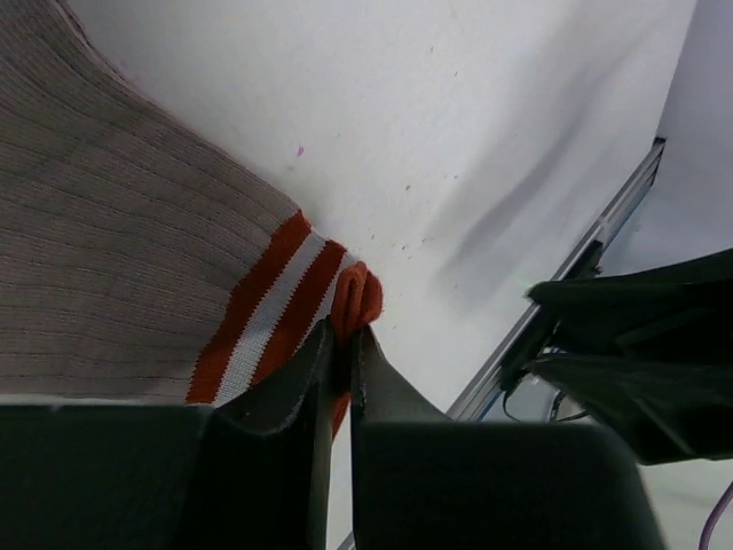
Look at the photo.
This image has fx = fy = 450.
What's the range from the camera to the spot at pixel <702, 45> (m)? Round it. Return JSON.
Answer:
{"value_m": 0.49}
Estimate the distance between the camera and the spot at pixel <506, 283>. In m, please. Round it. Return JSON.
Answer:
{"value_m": 0.36}
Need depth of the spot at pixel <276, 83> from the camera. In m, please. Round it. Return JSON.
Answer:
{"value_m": 0.13}
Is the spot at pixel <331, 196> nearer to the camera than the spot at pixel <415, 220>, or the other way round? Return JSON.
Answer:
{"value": "spot at pixel <331, 196>"}
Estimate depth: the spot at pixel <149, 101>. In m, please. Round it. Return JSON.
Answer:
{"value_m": 0.11}
